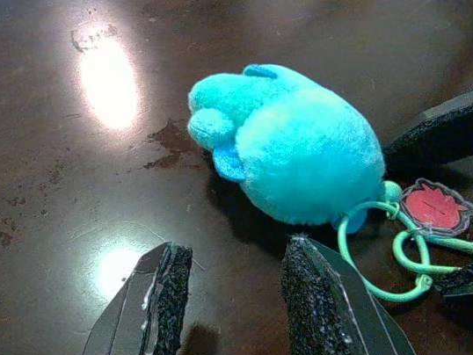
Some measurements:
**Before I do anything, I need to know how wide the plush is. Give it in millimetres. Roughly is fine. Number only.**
53

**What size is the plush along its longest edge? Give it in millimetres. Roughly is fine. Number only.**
84

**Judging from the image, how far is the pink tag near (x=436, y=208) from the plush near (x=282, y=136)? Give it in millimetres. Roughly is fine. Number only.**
83

